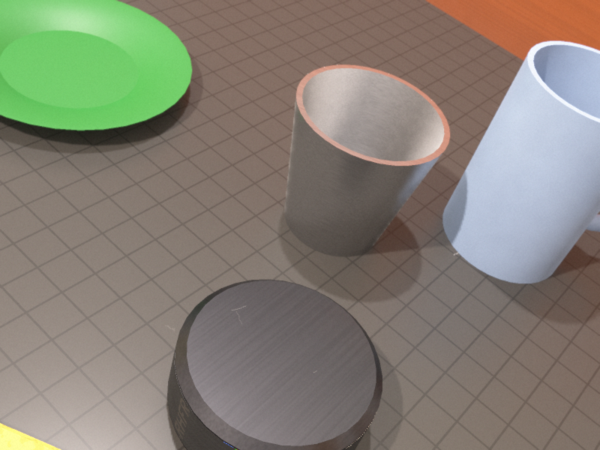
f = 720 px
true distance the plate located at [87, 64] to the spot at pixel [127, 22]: 0.047 m
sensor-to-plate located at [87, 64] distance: 0.437 m
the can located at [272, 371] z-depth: 0.278 m
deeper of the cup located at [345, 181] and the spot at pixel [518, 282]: the spot at pixel [518, 282]
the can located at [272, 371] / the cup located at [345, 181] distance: 0.100 m
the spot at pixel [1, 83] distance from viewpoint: 0.400 m
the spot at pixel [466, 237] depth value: 0.397 m
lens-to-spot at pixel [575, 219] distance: 0.366 m
